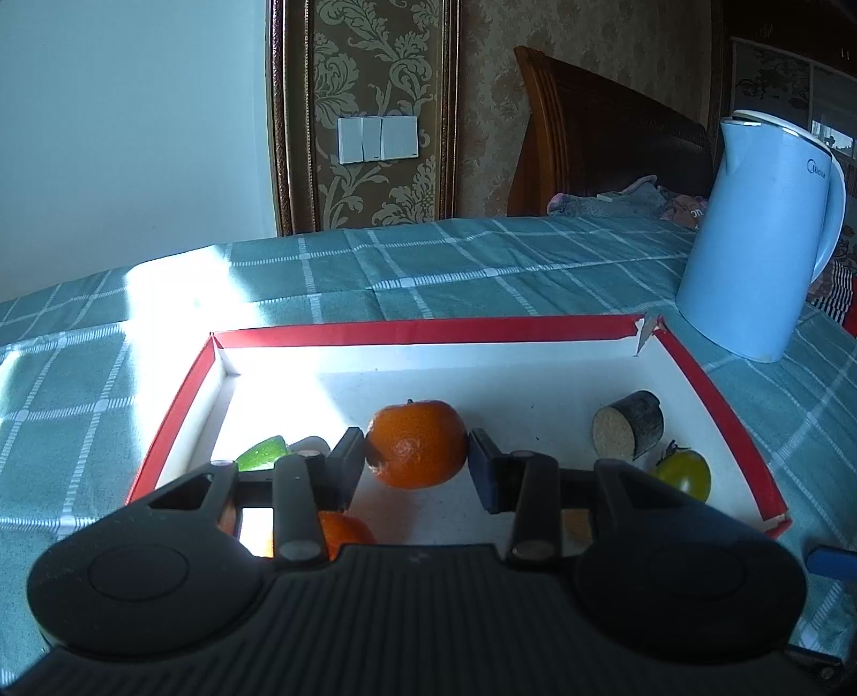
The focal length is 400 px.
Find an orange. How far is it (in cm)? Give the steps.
Pixel: (415, 440)
Edges: (416, 401), (416, 488)
Size in pixels = 488 - 401 = 87 px
True size ≈ 3.1 cm
Depth = focal length · true size / size in pixels = 400 · 3.1 / 87 = 14.3 cm
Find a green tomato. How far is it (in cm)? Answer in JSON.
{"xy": [683, 469], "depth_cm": 15.7}
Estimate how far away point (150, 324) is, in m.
0.308
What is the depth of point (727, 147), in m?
0.253
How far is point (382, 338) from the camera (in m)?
0.256
